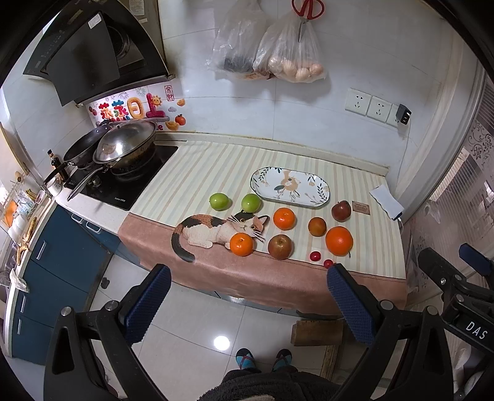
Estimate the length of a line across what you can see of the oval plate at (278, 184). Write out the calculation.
True size ≈ 28.3 cm
Opposite edges: (250, 179), (329, 193)
Apparent size = √((329 − 250)² + (193 − 179)²) = 80 px
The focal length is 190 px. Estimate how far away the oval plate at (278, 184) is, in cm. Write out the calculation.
Depth = focal length × true size ÷ apparent size = 190 × 28.3 ÷ 80 = 67.2 cm
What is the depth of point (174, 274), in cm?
61.3
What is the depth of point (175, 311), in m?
1.08
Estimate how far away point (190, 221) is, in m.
0.58
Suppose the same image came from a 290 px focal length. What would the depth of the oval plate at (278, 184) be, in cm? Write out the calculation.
Depth = focal length × true size ÷ apparent size = 290 × 28.3 ÷ 80 = 102.6 cm
